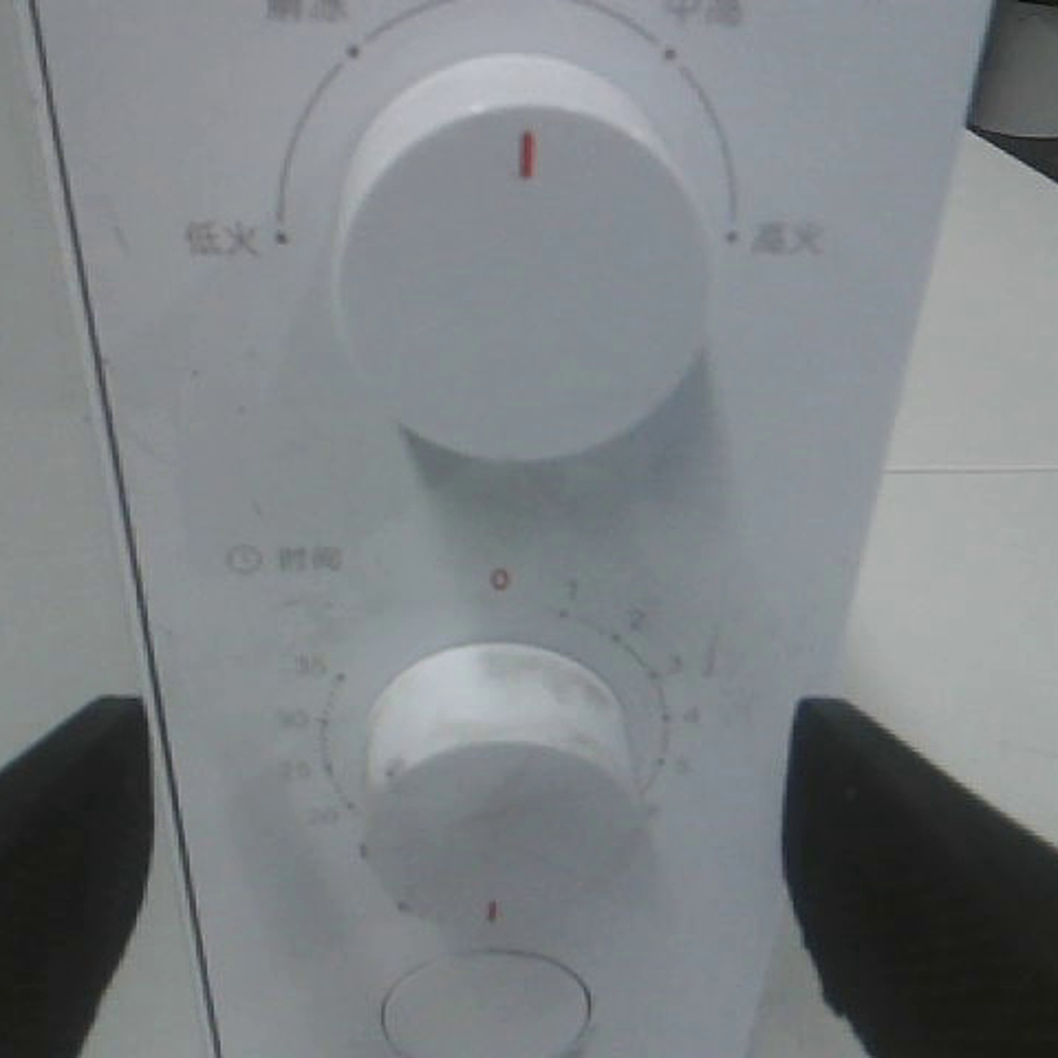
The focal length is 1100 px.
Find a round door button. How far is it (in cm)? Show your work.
Position in the image: (488, 1012)
Opposite edges: (384, 1002), (589, 1002)
Size in the image = 589 - 384 = 205 px
Actual size ~ 3.5 cm
Depth = focal length * actual size / size in the image = 1100 * 3.5 / 205 = 18.8 cm
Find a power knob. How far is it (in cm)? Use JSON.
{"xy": [521, 263], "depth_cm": 10.3}
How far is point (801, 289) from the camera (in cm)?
12.3
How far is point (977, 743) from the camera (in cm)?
31.6
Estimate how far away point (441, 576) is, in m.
0.141
